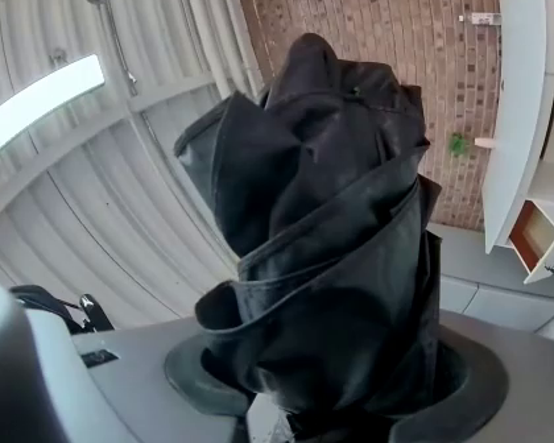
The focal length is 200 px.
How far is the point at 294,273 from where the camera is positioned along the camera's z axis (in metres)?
0.066

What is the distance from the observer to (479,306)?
2.746 ft

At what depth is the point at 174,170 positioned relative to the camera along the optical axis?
169.3 cm

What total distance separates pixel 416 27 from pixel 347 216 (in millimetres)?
1387

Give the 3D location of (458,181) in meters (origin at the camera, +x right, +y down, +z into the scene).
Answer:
(1.244, -0.269, 0.998)

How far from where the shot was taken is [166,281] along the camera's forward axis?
1.822m

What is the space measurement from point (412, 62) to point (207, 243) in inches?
89.05

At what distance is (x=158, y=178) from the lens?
5.289ft

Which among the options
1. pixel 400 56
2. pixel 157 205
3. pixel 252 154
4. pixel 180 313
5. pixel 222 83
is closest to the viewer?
pixel 252 154

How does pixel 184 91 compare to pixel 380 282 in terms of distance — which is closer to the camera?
pixel 380 282

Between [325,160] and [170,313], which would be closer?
[325,160]

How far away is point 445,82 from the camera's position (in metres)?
0.708

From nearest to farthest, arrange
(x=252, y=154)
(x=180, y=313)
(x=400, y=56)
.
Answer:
(x=252, y=154) < (x=400, y=56) < (x=180, y=313)

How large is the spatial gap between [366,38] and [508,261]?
177.6 cm

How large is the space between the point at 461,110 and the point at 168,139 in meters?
2.150

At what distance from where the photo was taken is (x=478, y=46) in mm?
455

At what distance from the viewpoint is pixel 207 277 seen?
84.25 inches

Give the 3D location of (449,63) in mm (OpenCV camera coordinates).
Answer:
(890, -879, 628)

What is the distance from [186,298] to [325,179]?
2287mm

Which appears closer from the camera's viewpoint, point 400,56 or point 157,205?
point 400,56

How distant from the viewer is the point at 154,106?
1.421m

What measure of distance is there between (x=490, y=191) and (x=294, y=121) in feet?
4.475

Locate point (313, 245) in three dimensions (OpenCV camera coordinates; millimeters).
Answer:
(12, 8, 66)
